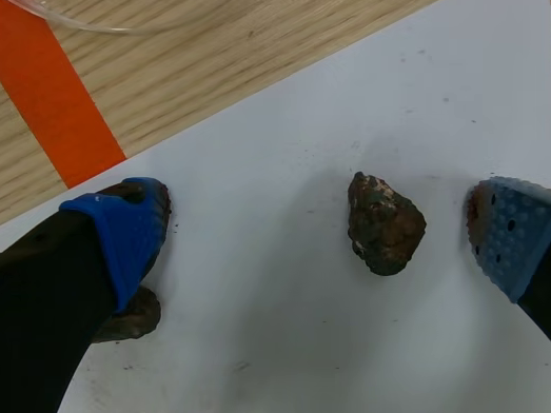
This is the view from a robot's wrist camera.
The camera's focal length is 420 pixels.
Operator: Depth of the white paper at 291,360 from the viewer (inches)? No need to be exact. Just the number.
Robot: 5
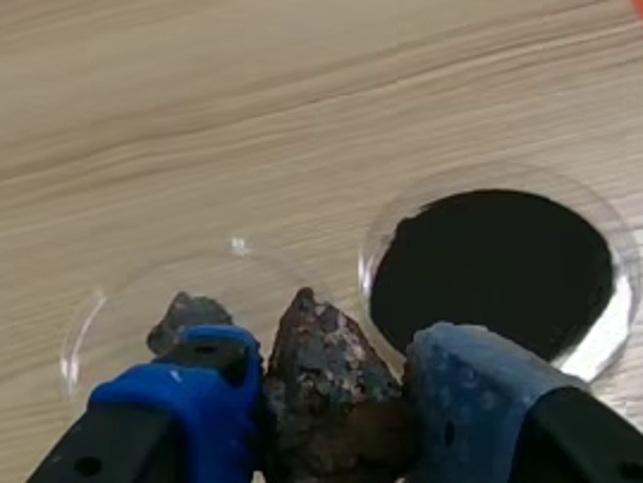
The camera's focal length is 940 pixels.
Operator: Depth of the rusty brown mineral at 333,407 from the viewer (inches)? No need to be exact. Just the number.
Robot: 5
